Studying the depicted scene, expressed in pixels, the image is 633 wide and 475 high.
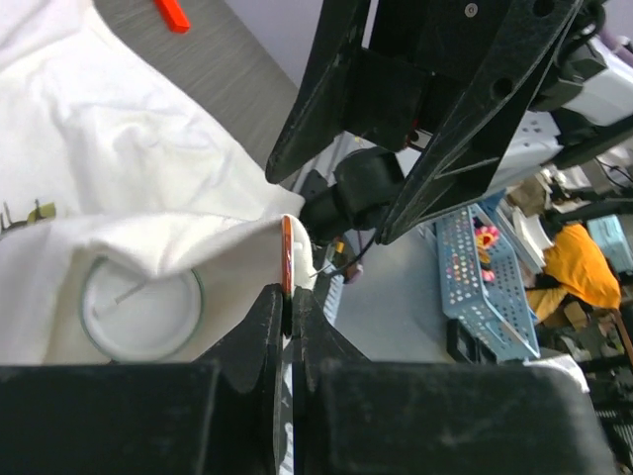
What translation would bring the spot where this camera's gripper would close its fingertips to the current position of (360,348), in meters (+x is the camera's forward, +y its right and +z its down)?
(0.415, 0.069, 0.127)

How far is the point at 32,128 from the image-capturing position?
342 mm

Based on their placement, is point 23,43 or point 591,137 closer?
point 23,43

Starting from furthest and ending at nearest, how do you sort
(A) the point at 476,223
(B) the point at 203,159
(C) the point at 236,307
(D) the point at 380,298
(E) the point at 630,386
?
(E) the point at 630,386
(A) the point at 476,223
(D) the point at 380,298
(B) the point at 203,159
(C) the point at 236,307

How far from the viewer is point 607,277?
5.526ft

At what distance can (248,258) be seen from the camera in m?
0.172

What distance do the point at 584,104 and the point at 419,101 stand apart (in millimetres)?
296

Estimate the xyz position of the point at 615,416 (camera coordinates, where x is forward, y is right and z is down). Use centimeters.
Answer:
(302.1, 204.5, 122.5)

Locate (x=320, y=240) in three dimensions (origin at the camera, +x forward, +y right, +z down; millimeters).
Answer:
(570, 5, 5)

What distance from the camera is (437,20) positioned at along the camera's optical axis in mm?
210

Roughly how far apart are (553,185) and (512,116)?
1261 mm

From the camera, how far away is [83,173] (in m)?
0.361

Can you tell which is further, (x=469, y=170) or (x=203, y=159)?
(x=203, y=159)

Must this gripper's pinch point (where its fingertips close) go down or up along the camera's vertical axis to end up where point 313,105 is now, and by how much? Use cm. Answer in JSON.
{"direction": "up", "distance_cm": 8.6}

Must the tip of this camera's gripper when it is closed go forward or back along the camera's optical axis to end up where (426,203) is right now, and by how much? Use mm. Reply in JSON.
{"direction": "forward", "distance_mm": 62}

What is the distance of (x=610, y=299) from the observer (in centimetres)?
167.3

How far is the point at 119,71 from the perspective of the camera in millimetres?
441

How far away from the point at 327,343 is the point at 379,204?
414mm

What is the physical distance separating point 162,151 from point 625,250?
493.2cm

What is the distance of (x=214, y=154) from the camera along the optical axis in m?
0.497

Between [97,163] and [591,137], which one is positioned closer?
[97,163]

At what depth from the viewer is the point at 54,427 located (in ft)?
0.096

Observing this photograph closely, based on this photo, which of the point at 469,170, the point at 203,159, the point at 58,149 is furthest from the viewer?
the point at 203,159

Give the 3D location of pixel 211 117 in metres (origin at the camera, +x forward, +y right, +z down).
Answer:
(0.525, -0.132, -0.150)

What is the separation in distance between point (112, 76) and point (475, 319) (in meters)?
0.676

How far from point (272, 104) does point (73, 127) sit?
0.337 m

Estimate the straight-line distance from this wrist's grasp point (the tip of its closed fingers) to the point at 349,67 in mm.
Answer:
142
